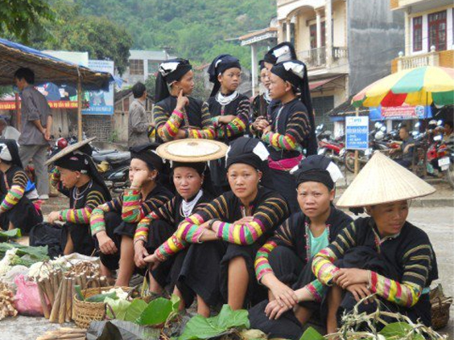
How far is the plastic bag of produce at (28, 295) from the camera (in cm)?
430.9
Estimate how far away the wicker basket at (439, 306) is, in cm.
369.5
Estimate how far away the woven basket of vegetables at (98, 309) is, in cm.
366.8
